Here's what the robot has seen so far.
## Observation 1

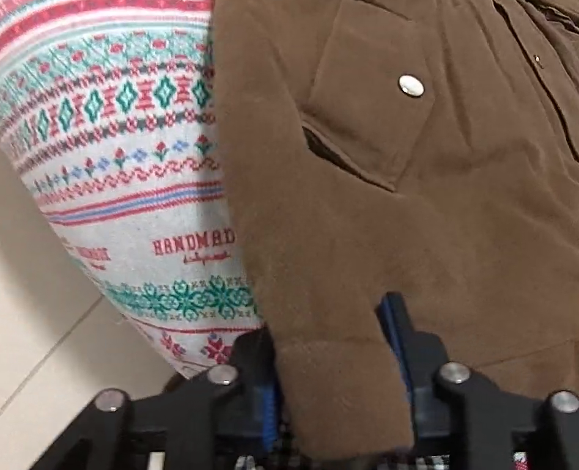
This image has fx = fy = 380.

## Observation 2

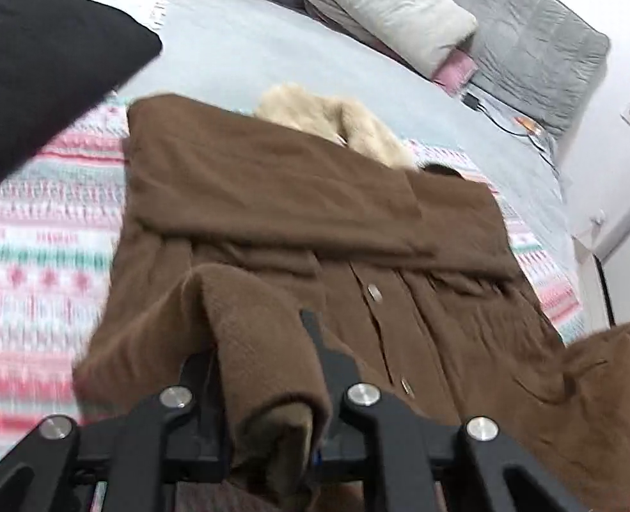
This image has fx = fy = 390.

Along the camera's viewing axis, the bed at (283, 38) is 0.966 m out.
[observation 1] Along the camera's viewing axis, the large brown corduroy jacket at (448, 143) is 0.174 m out.
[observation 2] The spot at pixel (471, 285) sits 0.438 m from the camera.
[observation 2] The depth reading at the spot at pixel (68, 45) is 0.402 m.
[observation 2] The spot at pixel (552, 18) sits 1.301 m from the camera.
